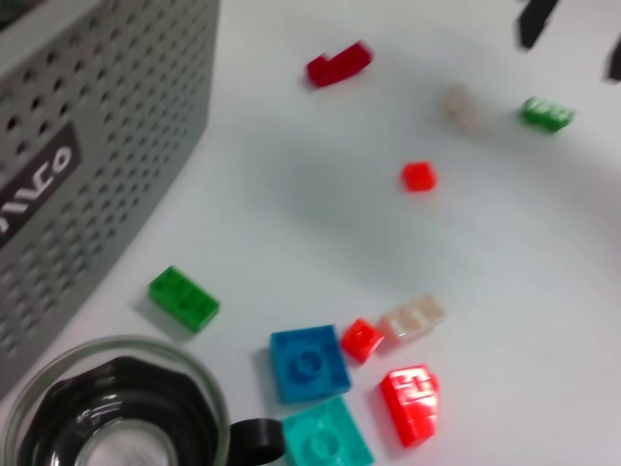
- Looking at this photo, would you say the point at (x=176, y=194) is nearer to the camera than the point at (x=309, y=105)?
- yes
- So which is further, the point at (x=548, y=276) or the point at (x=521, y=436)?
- The point at (x=548, y=276), I'd say.
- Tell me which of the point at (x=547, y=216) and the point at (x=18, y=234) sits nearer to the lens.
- The point at (x=18, y=234), by the look of it.
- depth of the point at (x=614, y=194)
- About 39.4 cm.
